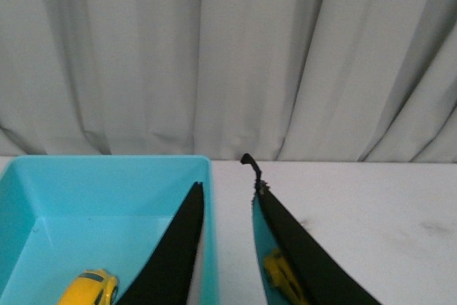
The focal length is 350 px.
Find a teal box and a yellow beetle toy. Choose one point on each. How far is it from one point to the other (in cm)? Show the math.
Teal box: at (41, 185), depth: about 44.0 cm
Yellow beetle toy: at (86, 294), depth: about 34.1 cm
Gap in the image plane: about 12.1 cm
Depth gap = 44.0 - 34.1 = 9.9 cm
Distance = sqrt(gap in the image plane^2 + depth gap^2) = sqrt(12.1^2 + 9.9^2) = 15.6 cm
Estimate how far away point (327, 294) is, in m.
0.06
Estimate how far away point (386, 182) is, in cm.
53.4
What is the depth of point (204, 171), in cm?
42.6
